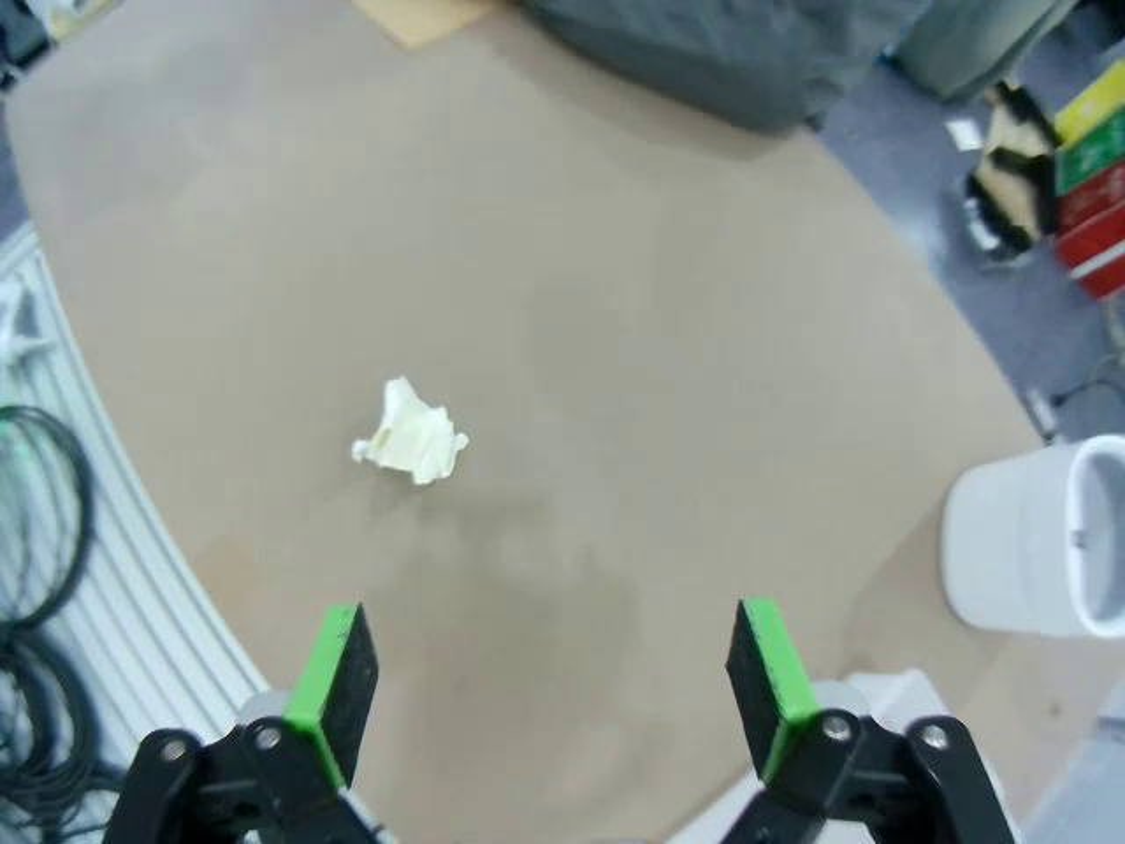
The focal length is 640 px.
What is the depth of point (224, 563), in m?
0.37
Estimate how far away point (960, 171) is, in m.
1.59
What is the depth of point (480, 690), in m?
0.37
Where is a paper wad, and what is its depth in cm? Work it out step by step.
Position in the image: (410, 436)
Opposite edges: (379, 419), (455, 460)
Apparent span = sqrt((455 - 379)**2 + (460 - 419)**2) = 86 px
Real span ~ 5.3 cm
Depth = focal length * real span / apparent span = 640 * 5.3 / 86 = 39.4 cm
